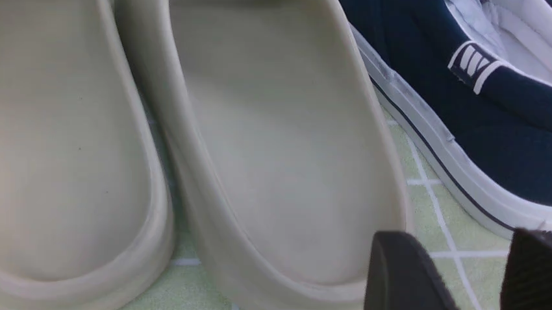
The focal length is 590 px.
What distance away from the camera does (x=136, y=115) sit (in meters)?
0.231

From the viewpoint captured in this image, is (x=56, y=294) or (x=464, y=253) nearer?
(x=56, y=294)

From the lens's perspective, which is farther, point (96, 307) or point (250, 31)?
point (250, 31)

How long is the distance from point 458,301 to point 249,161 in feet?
0.327

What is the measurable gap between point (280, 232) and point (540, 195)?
4.16 inches

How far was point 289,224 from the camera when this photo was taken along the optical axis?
0.228 meters

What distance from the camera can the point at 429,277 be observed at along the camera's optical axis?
99 mm

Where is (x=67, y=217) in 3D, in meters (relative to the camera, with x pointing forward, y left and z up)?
(0.211, 0.076, -0.023)

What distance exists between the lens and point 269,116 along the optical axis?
26.6 centimetres

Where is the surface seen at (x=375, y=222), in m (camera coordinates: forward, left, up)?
(0.231, -0.038, -0.026)

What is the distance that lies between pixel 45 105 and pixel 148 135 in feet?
0.179

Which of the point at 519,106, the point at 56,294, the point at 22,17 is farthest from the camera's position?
the point at 22,17

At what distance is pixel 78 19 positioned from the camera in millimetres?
273

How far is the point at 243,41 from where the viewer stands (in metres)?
0.302

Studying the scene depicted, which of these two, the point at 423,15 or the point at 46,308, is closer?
the point at 46,308

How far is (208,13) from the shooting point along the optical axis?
31.4cm

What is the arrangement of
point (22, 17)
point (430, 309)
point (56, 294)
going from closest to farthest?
1. point (430, 309)
2. point (56, 294)
3. point (22, 17)

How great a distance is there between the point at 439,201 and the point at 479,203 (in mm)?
18

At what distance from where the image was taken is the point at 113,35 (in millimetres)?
246

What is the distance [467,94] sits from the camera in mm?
250

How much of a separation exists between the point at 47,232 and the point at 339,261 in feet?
0.349

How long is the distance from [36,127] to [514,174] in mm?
195

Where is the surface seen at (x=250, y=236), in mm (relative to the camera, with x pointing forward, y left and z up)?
(219, 10, -30)
